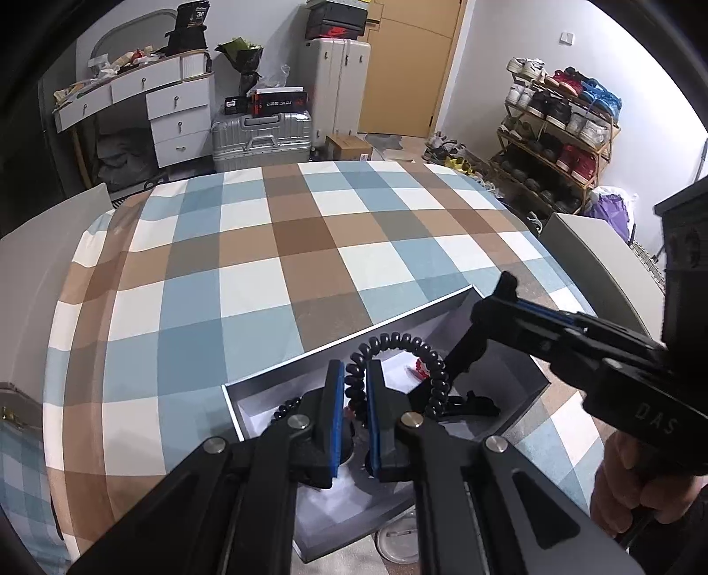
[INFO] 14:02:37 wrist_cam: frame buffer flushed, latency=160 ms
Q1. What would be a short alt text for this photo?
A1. Black grippers over a box on a table

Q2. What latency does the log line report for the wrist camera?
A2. 160 ms

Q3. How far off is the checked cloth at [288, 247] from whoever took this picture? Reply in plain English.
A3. Somewhere near 0.282 m.

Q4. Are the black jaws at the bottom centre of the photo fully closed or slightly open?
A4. Slightly open

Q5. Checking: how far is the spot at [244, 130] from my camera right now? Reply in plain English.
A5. The spot at [244, 130] sits about 0.959 m away.

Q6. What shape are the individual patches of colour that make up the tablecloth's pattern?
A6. They are squares and rectangles.

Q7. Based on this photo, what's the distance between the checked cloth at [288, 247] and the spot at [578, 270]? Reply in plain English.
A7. Around 0.457 m.

